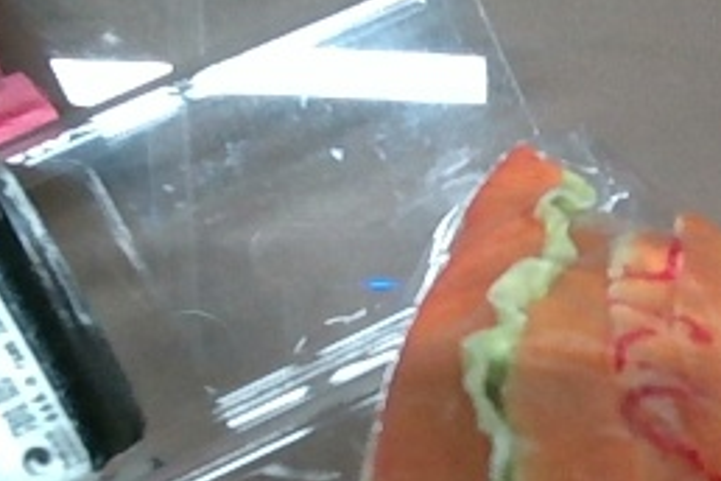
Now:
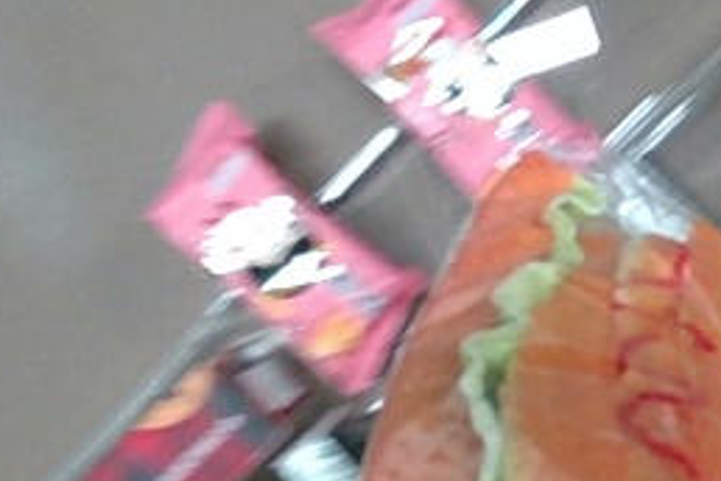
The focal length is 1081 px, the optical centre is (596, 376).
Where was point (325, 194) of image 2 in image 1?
out of view
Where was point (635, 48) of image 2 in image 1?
[219, 21]
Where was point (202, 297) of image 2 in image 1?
out of view
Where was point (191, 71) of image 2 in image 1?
out of view
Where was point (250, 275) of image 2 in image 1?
out of view
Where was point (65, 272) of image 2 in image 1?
out of view
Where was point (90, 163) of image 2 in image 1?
out of view
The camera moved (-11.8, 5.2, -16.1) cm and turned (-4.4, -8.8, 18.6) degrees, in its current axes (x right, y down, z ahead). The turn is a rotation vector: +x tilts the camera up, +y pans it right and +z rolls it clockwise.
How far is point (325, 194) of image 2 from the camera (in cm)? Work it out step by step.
Same point in image 1: out of view, so can't triangulate
Estimated depth ~ 50.2 cm
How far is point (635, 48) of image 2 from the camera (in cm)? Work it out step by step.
Same point in image 1: (219, 21)
Lens distortion: small
With the camera's turn undone = (219, 21) rotated by (4.4, 8.8, -18.6) degrees = (285, 58)
Parallax in x = 285 - 635 = -350 px
Pixels from centre = 285 - 596 = -311 px
Depth = (focal length * move right - pixels from centre * move ahead) / parallax = (1081 * (-11.8) - (-311) * (-16.1)) / (-350) = (-12755.8 - 5007.1) / (-350) = -17762.9 / (-350) = 50.8 cm
